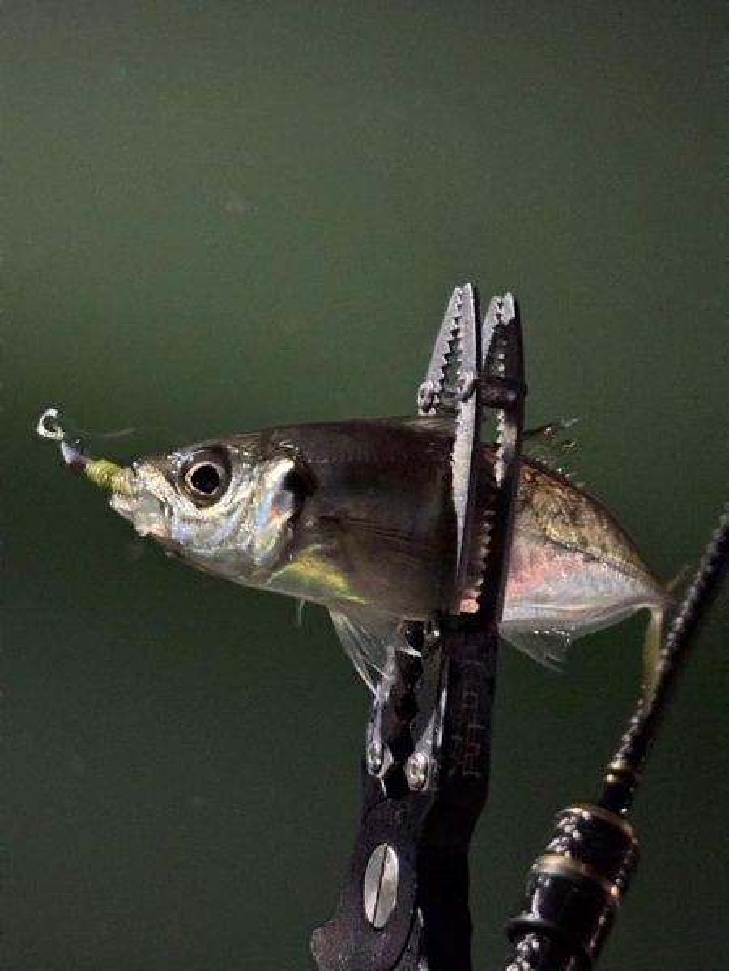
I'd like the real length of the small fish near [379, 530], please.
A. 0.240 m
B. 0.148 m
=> B
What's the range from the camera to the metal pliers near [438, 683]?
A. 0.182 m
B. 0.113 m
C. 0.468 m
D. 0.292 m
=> C
